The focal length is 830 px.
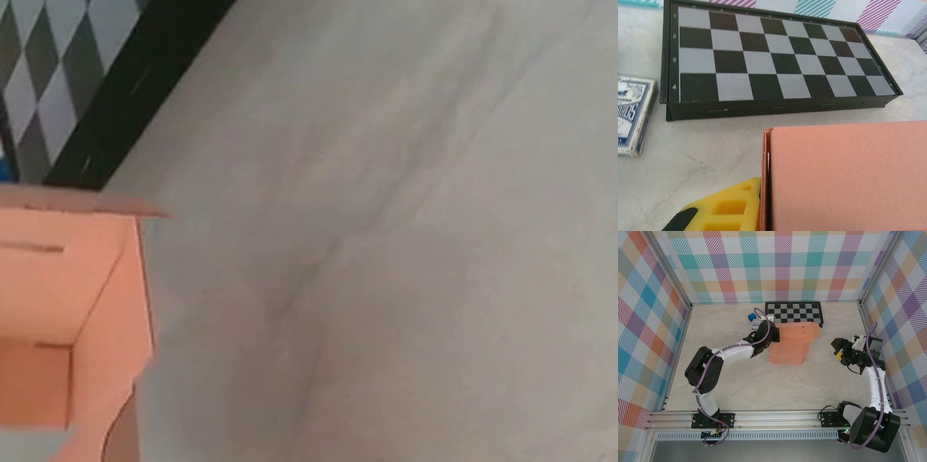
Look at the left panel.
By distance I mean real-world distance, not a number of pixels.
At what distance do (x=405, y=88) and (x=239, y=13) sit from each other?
0.369 ft

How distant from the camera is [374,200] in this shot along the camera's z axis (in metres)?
0.31

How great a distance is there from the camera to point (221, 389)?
39.3 centimetres

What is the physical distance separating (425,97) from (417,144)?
0.02 metres

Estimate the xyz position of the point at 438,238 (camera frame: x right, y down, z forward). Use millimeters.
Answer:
(43, 3, 291)

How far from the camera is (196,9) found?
38.0 cm

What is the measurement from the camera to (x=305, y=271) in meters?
0.34

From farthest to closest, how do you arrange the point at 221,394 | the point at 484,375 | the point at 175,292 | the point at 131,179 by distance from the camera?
1. the point at 131,179
2. the point at 175,292
3. the point at 221,394
4. the point at 484,375

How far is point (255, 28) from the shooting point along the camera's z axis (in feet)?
1.22

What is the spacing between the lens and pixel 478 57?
0.28 meters

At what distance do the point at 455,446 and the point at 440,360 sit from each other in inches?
1.17

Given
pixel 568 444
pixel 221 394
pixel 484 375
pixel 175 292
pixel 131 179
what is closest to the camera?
pixel 568 444

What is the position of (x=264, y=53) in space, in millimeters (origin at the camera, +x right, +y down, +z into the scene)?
(-21, -76, 369)

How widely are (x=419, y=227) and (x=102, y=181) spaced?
24.5cm

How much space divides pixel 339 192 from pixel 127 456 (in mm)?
146

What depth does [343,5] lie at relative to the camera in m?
0.33

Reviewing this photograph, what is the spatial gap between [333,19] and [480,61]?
0.08 meters

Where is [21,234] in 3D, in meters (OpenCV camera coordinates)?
(-0.083, 0.000, 0.232)

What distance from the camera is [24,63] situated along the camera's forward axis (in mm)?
478

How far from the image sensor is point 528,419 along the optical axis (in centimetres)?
26.1

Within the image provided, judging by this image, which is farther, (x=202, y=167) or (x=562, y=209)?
(x=202, y=167)

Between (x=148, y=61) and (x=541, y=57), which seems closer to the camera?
(x=541, y=57)

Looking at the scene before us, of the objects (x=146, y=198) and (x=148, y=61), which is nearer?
(x=148, y=61)
